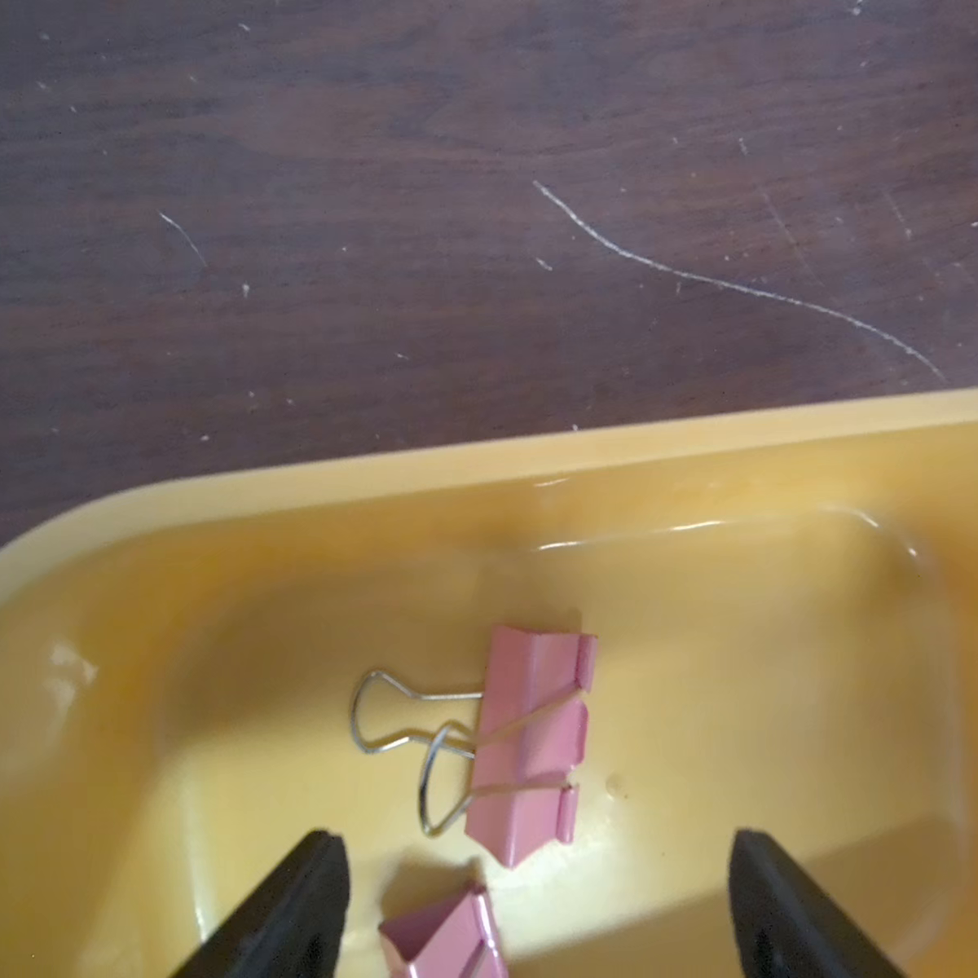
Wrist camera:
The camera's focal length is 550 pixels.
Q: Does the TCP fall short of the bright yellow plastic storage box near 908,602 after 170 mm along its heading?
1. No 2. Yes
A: 1
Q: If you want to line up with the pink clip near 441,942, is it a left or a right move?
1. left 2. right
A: 1
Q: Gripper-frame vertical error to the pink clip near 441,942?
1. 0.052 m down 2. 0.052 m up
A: 1
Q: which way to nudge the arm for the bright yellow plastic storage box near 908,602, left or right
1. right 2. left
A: 1
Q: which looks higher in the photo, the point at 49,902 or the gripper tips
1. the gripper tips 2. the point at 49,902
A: 1
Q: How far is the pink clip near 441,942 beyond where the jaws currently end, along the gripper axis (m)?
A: 0.013 m
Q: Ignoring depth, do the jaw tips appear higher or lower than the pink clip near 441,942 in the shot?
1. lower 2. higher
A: 2
